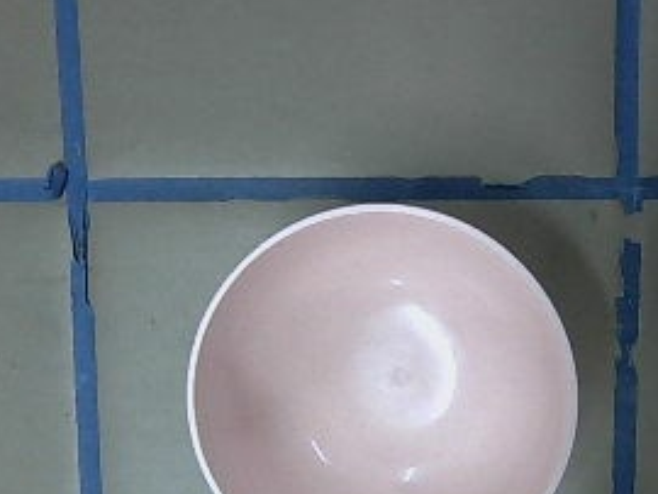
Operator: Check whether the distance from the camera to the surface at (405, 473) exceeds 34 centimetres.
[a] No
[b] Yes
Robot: b
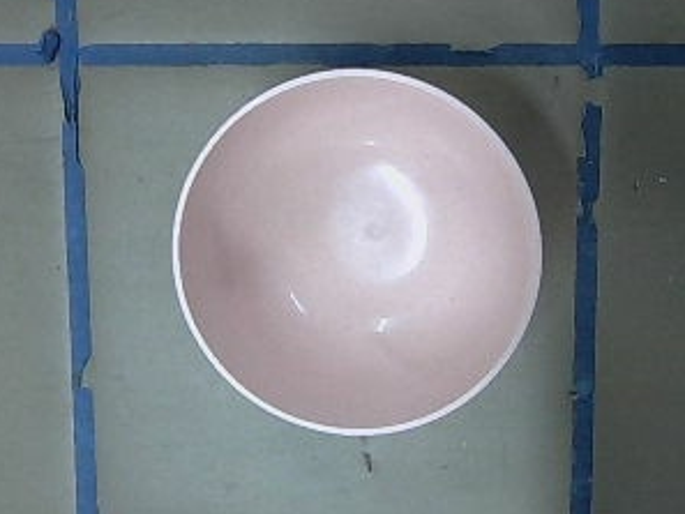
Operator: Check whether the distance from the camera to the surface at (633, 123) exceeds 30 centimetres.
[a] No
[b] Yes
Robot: b
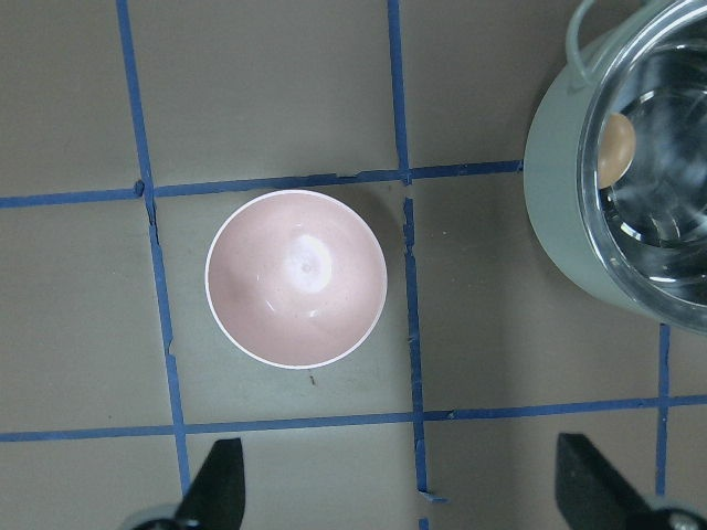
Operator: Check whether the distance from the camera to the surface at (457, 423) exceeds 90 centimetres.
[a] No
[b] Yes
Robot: a
